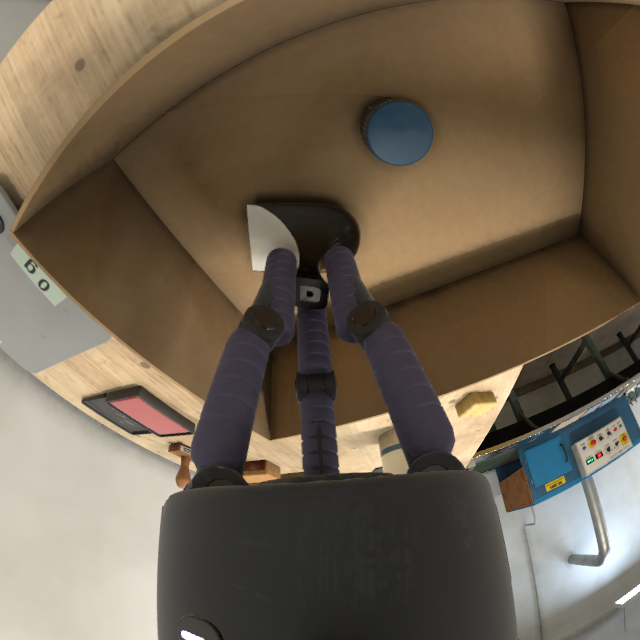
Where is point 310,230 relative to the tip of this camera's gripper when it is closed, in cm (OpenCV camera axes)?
(-0.1, -3.0, 1.3)

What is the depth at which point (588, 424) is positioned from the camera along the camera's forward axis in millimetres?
1258

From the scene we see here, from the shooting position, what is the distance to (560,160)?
12.5 cm

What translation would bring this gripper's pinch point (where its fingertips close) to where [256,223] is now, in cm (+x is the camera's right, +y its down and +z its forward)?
(-3.0, -3.7, 1.9)

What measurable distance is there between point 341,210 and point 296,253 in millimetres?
33

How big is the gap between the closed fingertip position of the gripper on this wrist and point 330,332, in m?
0.097

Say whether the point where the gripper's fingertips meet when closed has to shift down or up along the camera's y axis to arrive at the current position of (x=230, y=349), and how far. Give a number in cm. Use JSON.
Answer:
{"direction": "down", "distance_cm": 2.4}

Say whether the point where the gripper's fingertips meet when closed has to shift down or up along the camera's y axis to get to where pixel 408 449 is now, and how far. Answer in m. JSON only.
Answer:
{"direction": "down", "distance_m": 0.046}

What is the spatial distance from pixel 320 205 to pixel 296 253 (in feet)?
0.093

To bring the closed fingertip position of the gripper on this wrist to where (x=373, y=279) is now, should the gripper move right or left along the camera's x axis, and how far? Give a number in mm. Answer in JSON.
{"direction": "right", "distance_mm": 41}

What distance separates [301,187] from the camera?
0.145 metres

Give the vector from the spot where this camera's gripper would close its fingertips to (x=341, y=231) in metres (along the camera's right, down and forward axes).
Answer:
(0.015, -0.031, 0.015)

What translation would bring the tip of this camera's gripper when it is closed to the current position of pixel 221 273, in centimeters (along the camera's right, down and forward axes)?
(-6.1, -1.6, 5.2)

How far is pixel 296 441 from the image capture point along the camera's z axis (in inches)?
16.20

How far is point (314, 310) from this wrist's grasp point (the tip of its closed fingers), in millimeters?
11

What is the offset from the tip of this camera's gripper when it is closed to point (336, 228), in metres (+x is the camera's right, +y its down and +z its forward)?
(0.012, -0.032, 0.014)

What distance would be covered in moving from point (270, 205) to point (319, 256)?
3.8cm

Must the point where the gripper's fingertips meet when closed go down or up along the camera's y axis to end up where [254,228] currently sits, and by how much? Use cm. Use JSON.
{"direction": "up", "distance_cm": 3.5}

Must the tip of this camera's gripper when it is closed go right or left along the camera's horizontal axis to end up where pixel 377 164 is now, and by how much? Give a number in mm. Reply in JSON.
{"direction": "right", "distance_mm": 35}

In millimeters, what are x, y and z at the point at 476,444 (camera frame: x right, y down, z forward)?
(366, 291, 562)
